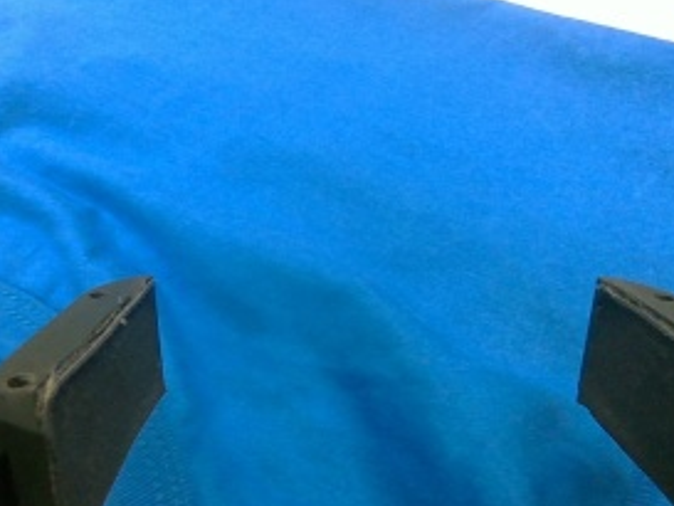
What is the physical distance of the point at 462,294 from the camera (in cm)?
12.3

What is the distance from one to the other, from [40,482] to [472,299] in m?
0.091

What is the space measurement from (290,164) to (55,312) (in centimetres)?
7.5

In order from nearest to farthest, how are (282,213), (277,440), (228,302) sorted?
1. (277,440)
2. (228,302)
3. (282,213)

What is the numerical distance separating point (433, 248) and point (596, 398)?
0.179 feet

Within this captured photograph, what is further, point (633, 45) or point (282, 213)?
point (633, 45)

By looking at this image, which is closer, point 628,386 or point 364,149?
point 628,386

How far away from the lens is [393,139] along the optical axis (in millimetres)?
165

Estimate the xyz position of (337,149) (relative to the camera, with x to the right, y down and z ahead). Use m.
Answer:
(0.000, -0.031, 0.161)

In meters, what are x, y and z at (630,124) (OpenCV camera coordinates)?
(0.090, -0.039, 0.168)

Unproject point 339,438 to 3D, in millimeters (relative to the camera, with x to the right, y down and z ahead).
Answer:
(0, 34, 97)

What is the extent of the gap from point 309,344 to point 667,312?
63 mm

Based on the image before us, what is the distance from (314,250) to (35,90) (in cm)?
11.0

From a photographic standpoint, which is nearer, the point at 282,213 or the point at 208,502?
the point at 208,502

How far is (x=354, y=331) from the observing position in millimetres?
110

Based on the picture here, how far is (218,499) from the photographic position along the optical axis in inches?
3.57

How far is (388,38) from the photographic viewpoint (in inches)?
7.45

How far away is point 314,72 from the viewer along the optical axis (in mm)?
180

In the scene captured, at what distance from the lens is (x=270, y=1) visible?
0.200 m

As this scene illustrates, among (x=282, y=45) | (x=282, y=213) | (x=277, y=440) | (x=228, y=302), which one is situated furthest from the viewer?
(x=282, y=45)

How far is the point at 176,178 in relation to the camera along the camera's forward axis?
0.150 meters

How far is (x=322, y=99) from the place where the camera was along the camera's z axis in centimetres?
17.3

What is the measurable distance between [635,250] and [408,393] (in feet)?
0.242
